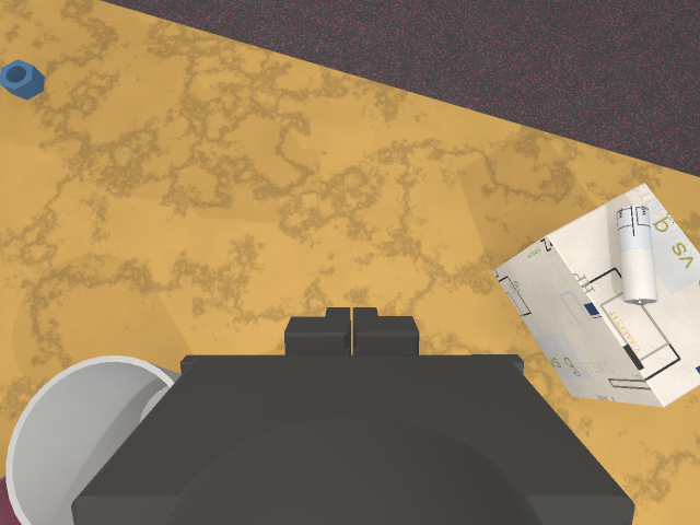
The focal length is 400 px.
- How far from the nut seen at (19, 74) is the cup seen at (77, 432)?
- ~12.0 inches
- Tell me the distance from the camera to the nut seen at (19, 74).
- ~13.3 inches
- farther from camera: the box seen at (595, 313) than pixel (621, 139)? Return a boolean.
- False
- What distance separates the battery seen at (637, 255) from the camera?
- ~8.0 inches
